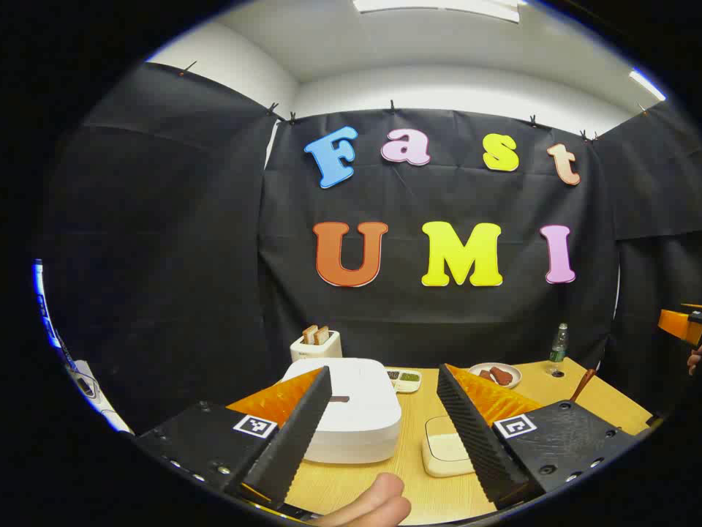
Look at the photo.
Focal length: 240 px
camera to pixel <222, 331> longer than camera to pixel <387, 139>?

No.

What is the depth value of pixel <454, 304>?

82.8 cm.

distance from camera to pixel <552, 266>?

68.8 cm.

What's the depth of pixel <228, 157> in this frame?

79.4 cm.

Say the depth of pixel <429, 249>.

86.7 cm.

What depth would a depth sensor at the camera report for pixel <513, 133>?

76.4 cm.

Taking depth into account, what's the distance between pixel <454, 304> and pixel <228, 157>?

116.4 cm.

